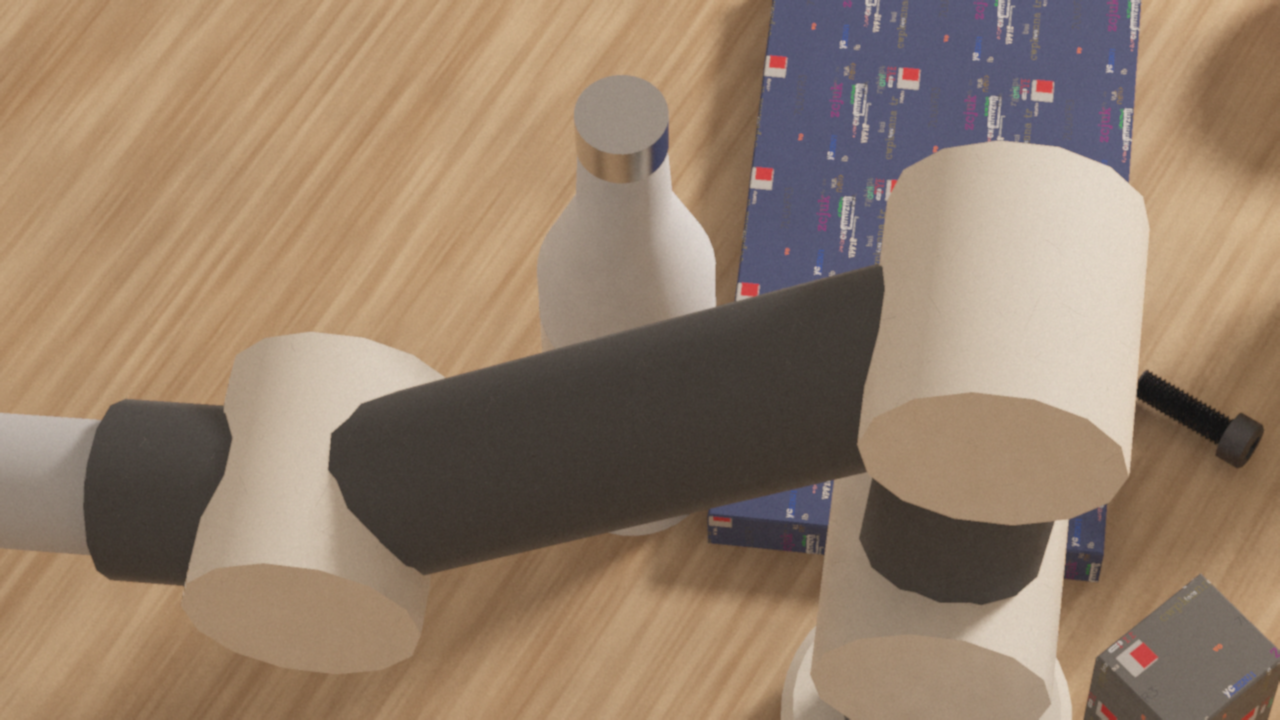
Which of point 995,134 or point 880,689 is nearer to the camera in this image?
point 880,689

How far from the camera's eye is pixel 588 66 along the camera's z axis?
4.984 feet

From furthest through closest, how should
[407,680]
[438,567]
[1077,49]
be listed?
[1077,49]
[407,680]
[438,567]

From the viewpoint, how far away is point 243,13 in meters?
1.534

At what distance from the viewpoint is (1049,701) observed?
123.0 centimetres

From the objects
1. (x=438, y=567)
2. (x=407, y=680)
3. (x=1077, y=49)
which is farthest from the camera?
(x=1077, y=49)

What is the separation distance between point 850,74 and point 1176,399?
18.0cm

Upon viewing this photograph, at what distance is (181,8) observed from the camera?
60.45 inches

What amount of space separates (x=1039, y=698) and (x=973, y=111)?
1.051 feet

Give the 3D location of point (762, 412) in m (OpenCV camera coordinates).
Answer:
(0.035, 0.015, 1.130)

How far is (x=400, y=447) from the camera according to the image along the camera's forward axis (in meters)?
1.197

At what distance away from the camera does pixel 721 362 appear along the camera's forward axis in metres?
1.138

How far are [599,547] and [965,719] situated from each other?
8.20 inches

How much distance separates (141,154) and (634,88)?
32.6cm

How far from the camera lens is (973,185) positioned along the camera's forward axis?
110.4 cm

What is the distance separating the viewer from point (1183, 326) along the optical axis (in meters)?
1.457

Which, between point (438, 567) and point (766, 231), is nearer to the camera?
point (438, 567)

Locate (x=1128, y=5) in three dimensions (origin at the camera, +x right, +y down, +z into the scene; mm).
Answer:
(188, -136, 1502)

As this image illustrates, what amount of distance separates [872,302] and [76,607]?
1.343 ft

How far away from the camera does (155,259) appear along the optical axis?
58.18 inches

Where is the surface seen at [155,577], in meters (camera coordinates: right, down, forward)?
(-0.155, 0.069, 1.248)

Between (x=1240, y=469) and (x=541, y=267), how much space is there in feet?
0.945

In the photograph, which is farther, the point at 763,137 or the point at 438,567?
the point at 763,137
